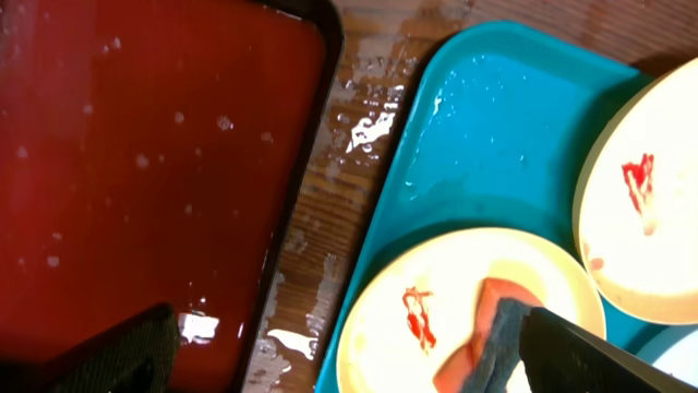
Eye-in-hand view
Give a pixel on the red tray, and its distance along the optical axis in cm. (x=130, y=142), 20.8 centimeters
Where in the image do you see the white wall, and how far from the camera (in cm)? Not visible
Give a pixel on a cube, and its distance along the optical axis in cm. No cube visible
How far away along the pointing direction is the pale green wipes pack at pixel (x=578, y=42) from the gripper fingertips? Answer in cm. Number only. No pale green wipes pack in this image
